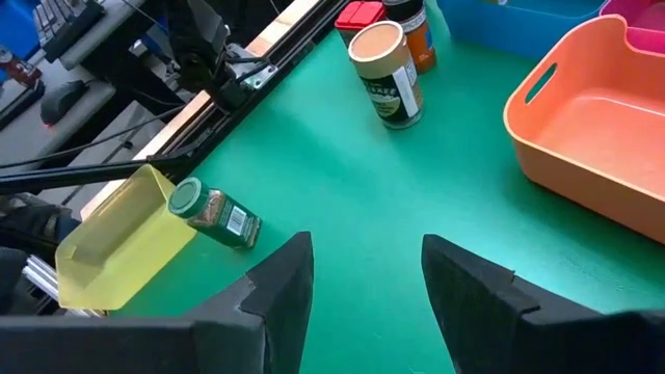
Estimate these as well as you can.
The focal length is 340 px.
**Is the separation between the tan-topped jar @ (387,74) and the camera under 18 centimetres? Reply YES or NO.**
NO

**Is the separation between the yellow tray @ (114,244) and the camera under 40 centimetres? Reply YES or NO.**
NO

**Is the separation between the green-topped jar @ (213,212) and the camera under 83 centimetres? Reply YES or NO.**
YES

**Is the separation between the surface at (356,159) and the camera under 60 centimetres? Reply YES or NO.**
YES

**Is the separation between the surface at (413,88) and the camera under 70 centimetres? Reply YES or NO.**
YES

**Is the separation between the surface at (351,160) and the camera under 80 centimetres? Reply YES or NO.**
YES

